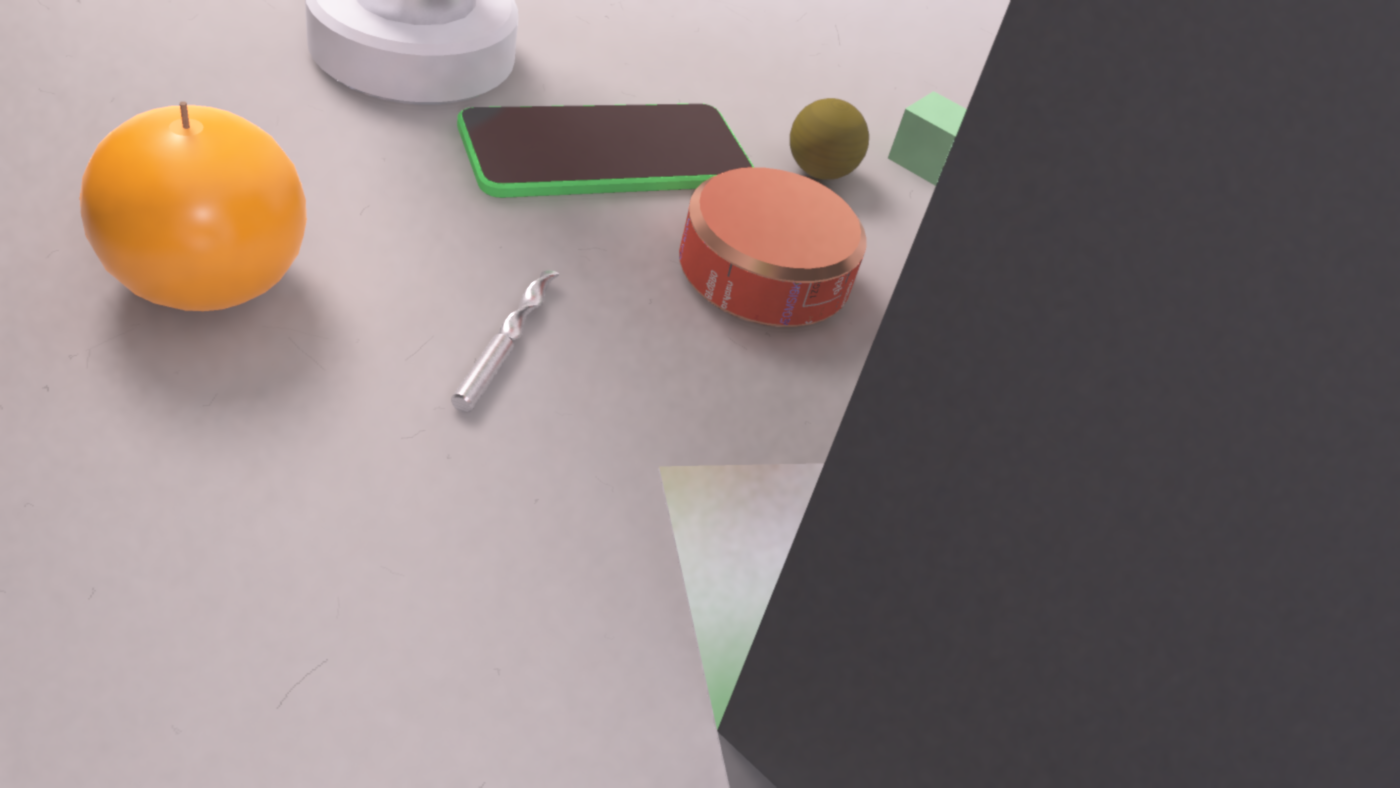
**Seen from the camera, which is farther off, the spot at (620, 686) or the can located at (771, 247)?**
the can located at (771, 247)

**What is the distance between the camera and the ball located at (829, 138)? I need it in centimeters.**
approximately 60 cm

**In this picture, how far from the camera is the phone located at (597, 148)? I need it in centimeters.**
approximately 59 cm

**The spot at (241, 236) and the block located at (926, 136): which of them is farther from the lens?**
the block located at (926, 136)

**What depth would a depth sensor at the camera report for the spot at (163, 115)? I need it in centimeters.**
approximately 43 cm

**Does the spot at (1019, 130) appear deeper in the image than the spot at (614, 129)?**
no

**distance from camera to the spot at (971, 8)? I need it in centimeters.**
approximately 83 cm

